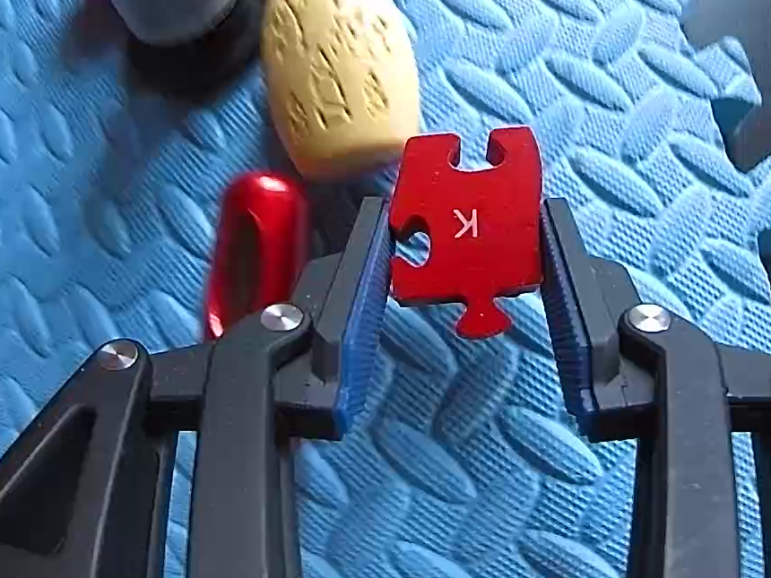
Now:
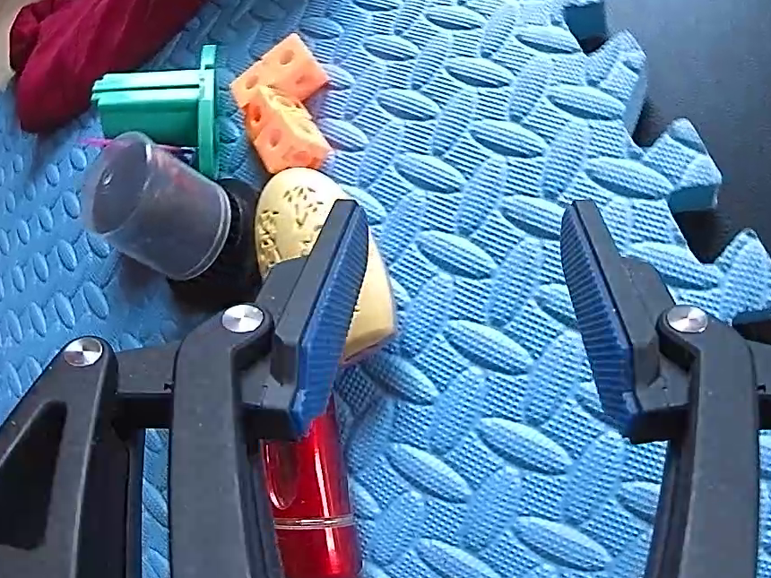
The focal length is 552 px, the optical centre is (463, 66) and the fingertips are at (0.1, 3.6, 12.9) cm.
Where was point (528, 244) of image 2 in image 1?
[569, 102]
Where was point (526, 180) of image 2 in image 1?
[576, 42]
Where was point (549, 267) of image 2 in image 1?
[588, 131]
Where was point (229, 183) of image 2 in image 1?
out of view
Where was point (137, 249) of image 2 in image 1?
out of view
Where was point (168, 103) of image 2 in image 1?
out of view
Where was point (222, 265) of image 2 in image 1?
[210, 38]
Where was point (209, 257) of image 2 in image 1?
[200, 28]
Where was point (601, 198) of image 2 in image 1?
[646, 81]
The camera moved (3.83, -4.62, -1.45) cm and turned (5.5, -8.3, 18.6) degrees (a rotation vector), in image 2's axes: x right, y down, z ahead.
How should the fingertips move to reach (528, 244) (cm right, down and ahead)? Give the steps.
Same point in image 1: (569, 102)
Lens distortion: small
Without the rotation = (569, 102) rotated by (-5.5, 8.3, -18.6) degrees = (670, 106)
Parallax in x = 670 - 528 = 142 px
Pixels from centre = 670 - 463 = 207 px
Depth = (focal length · move right - pixels from centre · move ahead) / parallax = (552 · 3.83 - 207 · (-1.45)) / 142 = (2114.16 - (-300.15)) / 142 = 2414.31 / 142 = 17.0 cm
Right of the camera ≈ 2.1 cm
Down from the camera ≈ 5.7 cm
Offset = (right, down, depth) - fingertips = (2.1, 5.7, 17.0) - (0.1, 3.6, 12.9) = (2.0, 2.1, 4.1) cm
Is that point where the fingertips would close? no
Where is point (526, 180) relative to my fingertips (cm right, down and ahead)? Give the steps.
Same point in image 1: (576, 42)
Lens distortion: small
Without the rotation = (576, 42) rotated by (-5.5, 8.3, -18.6) degrees = (655, 45)
Parallax in y = 45 - 180 = -135 px
Pixels from centre = 45 - 66 = -21 px
Depth = (focal length · move down - pixels from centre · move ahead) / parallax = (552 · (-4.62) - (-21) · (-1.45)) / (-135) = (-2550.24 - 30.45) / (-135) = -2580.69 / (-135) = 19.1 cm
Right of the camera = (x - centre x) · depth / focal length = (526 - 463) · 19.1 / 552 = 2.2 cm
Down from the camera = (y - centre y) · depth / focal length = (180 - 66) · 19.1 / 552 = 3.9 cm
Offset = (right, down, depth) - fingertips = (2.2, 3.9, 19.1) - (0.1, 3.6, 12.9) = (2.1, 0.3, 6.2) cm
Is that point where the fingertips would close? no
